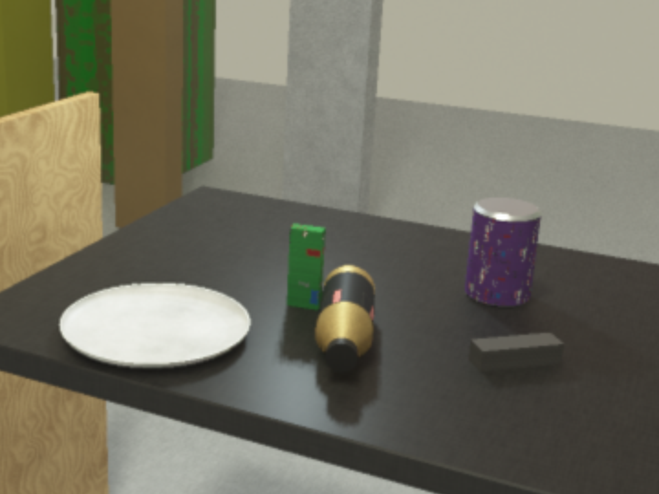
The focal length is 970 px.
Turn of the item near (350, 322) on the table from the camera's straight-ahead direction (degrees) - 2°
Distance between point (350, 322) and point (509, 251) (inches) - 10 inches
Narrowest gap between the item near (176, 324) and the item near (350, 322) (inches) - 3 inches
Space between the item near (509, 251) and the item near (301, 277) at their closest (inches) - 7 inches
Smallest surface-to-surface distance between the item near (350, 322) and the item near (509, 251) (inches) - 5 inches
